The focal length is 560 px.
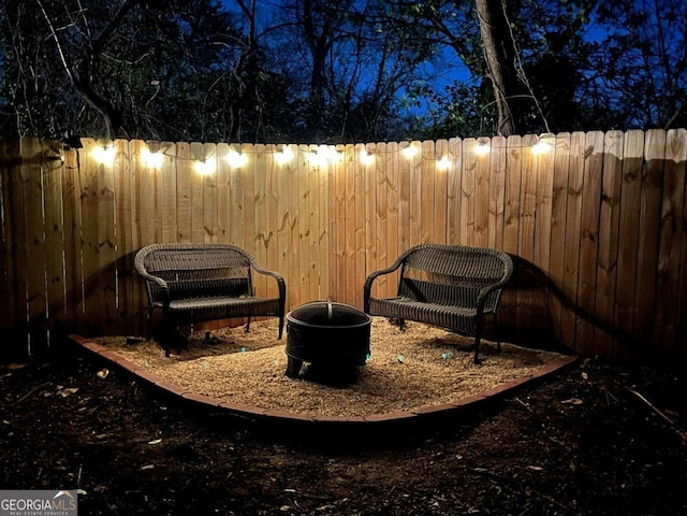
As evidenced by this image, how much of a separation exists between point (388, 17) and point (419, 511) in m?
8.15

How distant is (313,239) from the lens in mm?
6988

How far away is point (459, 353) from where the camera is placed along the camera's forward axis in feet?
18.1

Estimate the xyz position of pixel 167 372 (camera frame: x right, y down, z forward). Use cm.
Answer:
(-149, 97, 479)

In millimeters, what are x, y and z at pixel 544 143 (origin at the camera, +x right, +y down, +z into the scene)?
(1895, -1077, 5305)

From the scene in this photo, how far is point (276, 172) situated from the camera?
21.8 feet

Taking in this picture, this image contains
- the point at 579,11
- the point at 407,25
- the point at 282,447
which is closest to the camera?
the point at 282,447

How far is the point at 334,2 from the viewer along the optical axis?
1098 centimetres

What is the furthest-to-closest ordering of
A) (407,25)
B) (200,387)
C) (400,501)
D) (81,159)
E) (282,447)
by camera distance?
(407,25) > (81,159) > (200,387) > (282,447) > (400,501)

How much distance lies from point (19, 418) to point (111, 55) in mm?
5760

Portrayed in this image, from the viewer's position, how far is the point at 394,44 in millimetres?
10180

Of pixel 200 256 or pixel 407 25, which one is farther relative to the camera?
pixel 407 25

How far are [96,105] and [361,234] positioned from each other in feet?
11.7

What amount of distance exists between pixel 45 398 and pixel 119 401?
23.6 inches

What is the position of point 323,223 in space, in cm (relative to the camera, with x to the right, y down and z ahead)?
(-25, -44, 703)

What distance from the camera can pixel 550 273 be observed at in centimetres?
538

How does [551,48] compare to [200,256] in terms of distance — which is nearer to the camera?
[200,256]

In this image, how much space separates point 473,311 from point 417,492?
2.45m

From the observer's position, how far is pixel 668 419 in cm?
377

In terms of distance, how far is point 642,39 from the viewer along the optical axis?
312 inches

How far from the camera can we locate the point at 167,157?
5.85m

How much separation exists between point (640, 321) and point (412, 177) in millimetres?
2723

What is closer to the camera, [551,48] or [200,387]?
[200,387]
